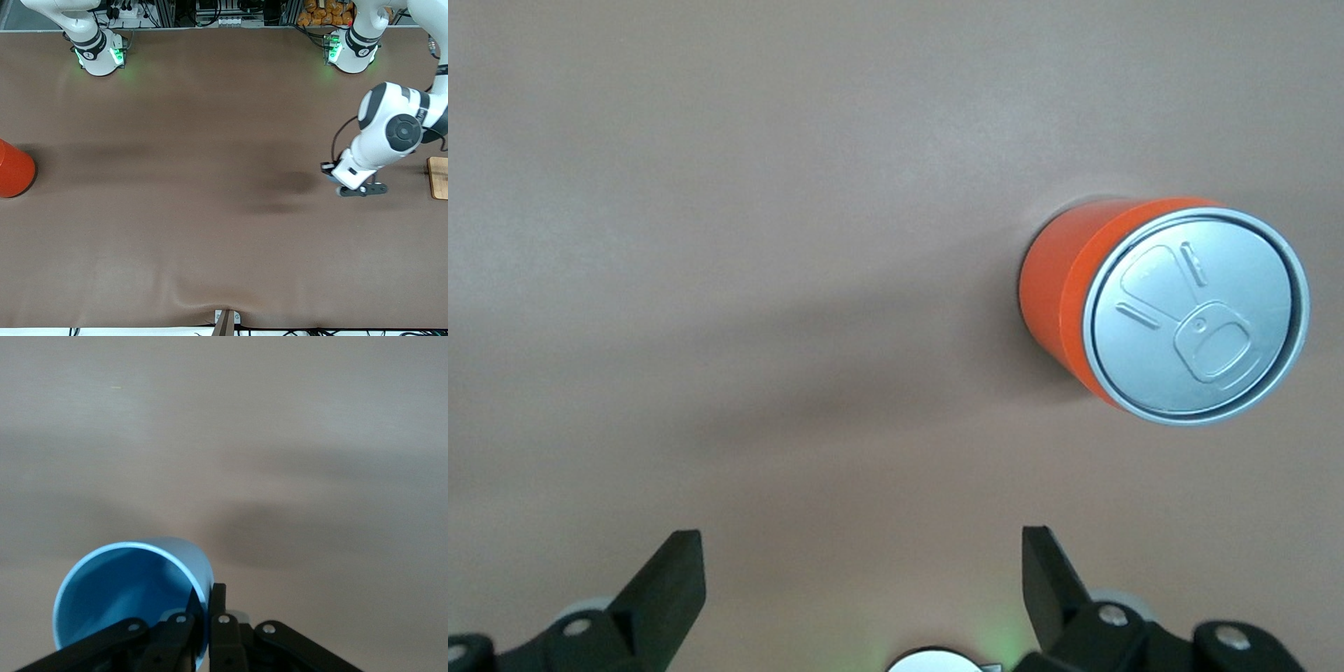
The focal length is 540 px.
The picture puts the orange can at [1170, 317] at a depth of 40 cm.
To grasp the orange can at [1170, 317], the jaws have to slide right.
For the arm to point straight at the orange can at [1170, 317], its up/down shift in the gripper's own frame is 5 cm up.
